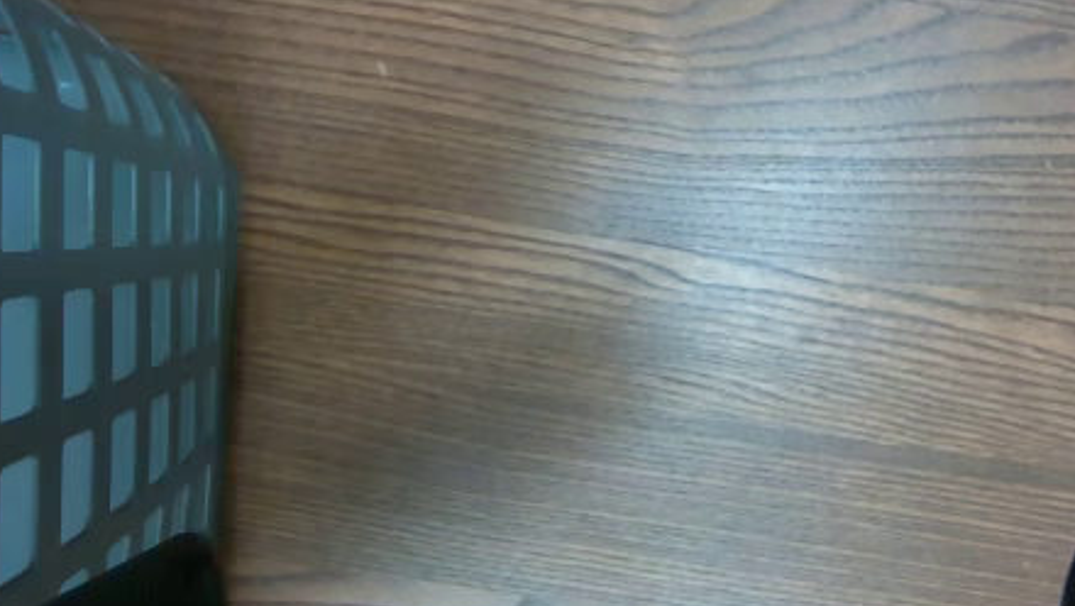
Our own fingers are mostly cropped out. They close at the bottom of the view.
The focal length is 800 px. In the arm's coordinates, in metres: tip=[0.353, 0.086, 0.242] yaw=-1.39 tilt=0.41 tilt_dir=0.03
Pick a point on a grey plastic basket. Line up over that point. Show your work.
Grey plastic basket: at (45, 184)
Going straight down, the gripper lands at: (591, 347)
Gap right in the image: about -0.126 m
Gap up in the image: about 0.055 m
Image right, in the arm's axes = (cos(yaw), sin(yaw)) = (cos(-1.39), sin(-1.39)) = (0.180, -0.984)
Image up, in the arm's axes = (-sin(yaw), cos(yaw)) = (0.984, 0.180)
Move = gap right * image right + gap up * image up = -0.126 * (0.180, -0.984) + 0.055 * (0.984, 0.180) = (0.031, 0.134) m
Goal = tip + move = (0.353, 0.086) + (0.031, 0.134) = (0.384, 0.220) m
Length of the move = sqrt(0.031^2 + 0.134^2) = 0.138 m
Lined up before moving (within 0.02 m)? 0.138 >= 0.02, so no
